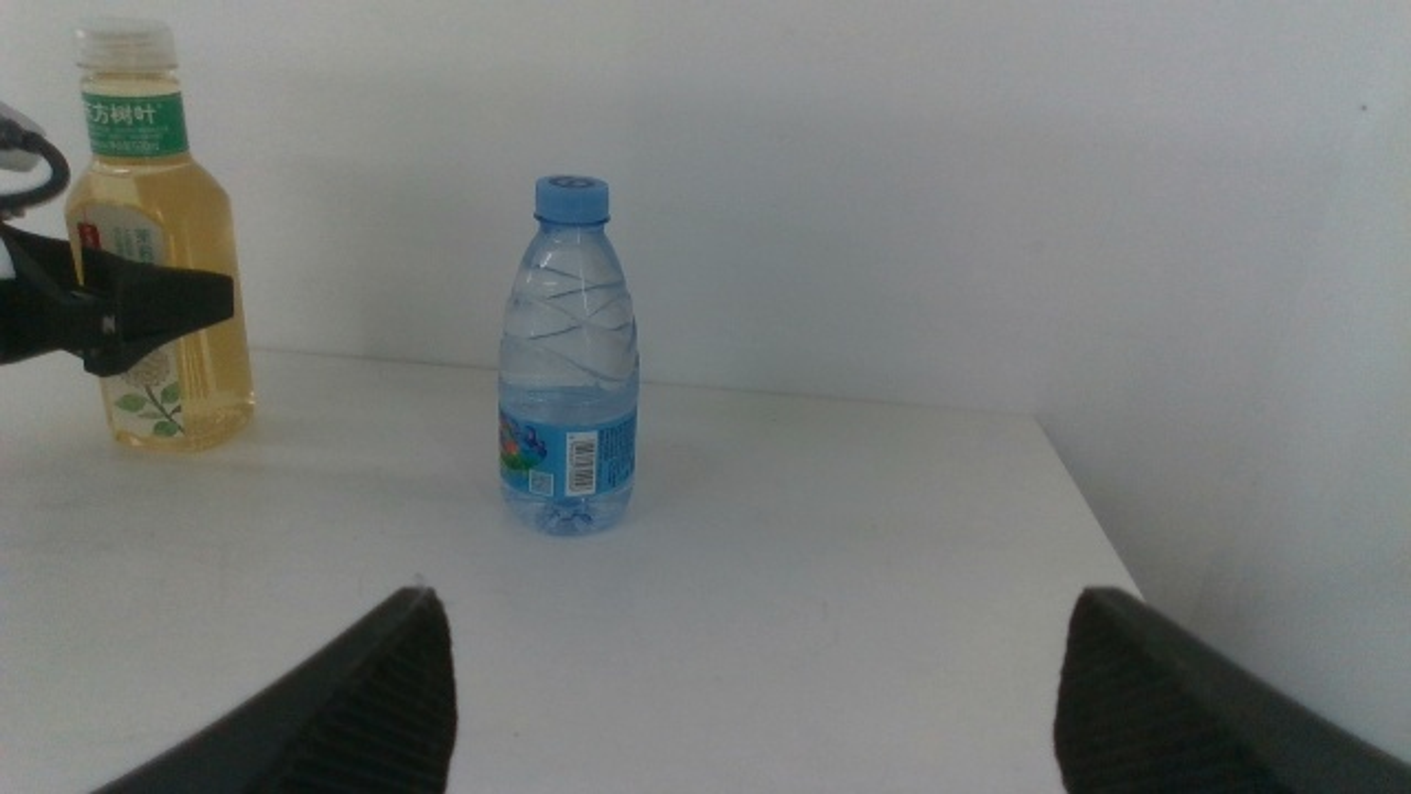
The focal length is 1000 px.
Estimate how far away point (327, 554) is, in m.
0.445
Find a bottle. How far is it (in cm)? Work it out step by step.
Pixel: (569, 323)
Opposite edges: (568, 177), (568, 534)
Apparent span = 534 − 177 = 357 px
Actual span ≈ 16.8 cm
Distance from the camera = focal length × actual span ÷ apparent span = 1000 × 16.8 ÷ 357 = 47.1 cm
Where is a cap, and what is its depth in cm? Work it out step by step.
Pixel: (569, 197)
Opposite edges: (536, 199), (607, 199)
Apparent span = 607 − 536 = 71 px
Actual span ≈ 3.0 cm
Distance from the camera = focal length × actual span ÷ apparent span = 1000 × 3.0 ÷ 71 = 42.3 cm
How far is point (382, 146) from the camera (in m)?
0.600
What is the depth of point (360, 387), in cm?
61.5
